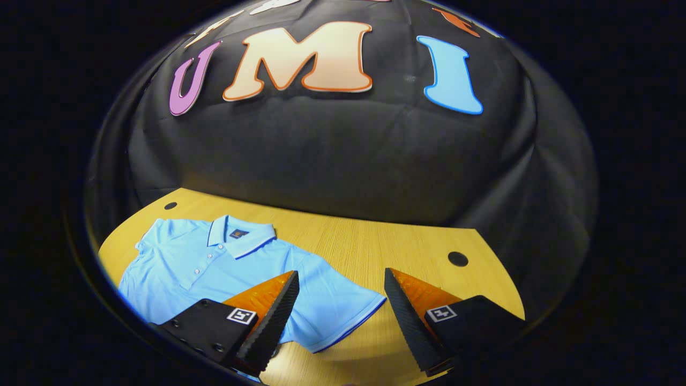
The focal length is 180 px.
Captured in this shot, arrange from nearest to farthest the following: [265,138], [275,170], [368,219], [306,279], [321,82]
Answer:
[306,279] < [321,82] < [265,138] < [275,170] < [368,219]

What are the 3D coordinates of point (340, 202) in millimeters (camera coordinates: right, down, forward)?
(-6, 14, 420)

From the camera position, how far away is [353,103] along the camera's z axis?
11.93 inches

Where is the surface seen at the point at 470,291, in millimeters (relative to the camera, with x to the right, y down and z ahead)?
(236, 199, 201)

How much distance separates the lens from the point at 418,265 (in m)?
0.284

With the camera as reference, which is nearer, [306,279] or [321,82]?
[306,279]

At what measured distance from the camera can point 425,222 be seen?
432mm

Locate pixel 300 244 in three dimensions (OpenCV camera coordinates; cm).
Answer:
(-8.8, 11.0, 33.1)

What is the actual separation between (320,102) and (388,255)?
15.04 inches

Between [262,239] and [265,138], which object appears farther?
[265,138]

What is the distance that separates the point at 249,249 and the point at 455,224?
549 mm

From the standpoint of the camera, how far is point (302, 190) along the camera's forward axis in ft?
1.353

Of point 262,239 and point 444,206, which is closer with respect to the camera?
point 262,239

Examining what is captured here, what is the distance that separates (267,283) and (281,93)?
1.297 ft

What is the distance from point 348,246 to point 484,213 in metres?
0.459

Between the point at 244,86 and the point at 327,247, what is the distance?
0.472 metres

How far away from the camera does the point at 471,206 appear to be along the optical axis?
401 mm

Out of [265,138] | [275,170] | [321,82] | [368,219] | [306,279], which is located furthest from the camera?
[368,219]

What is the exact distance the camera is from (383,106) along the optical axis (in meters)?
0.302

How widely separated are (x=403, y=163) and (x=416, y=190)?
83mm

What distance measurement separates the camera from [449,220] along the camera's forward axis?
428 millimetres

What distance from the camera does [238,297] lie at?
0.261 feet

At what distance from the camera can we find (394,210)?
1.371 ft
